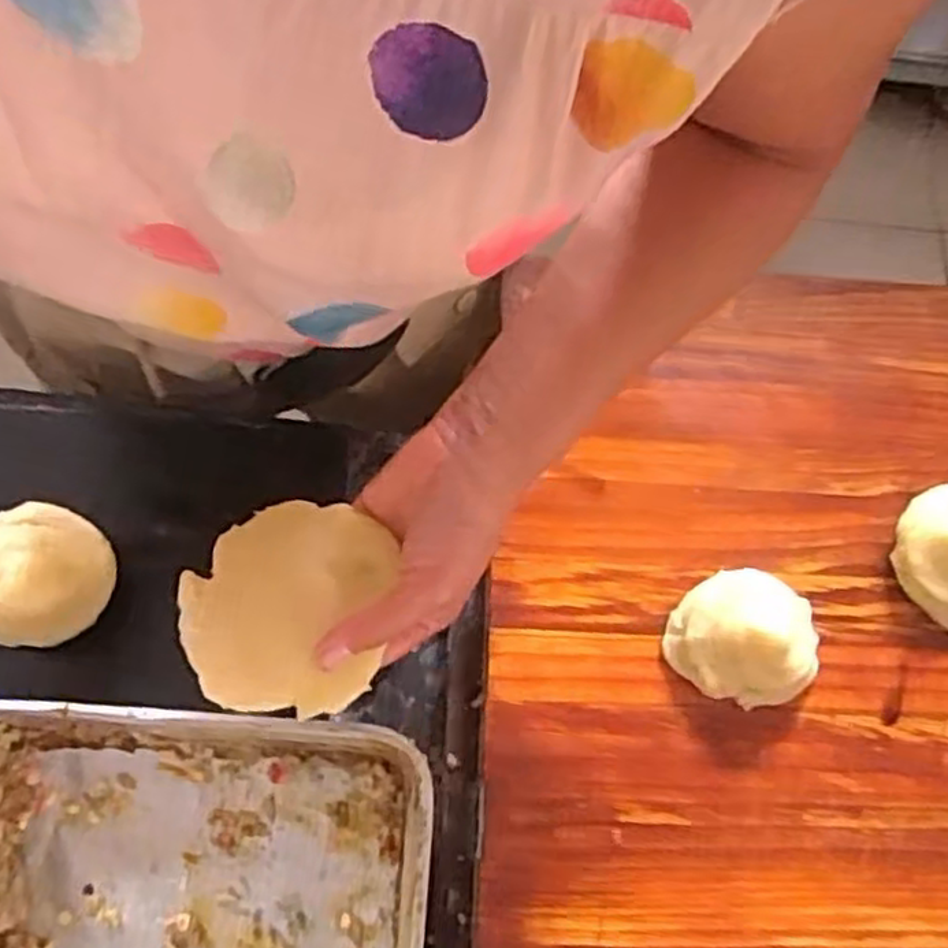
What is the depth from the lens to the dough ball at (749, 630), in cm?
53.2
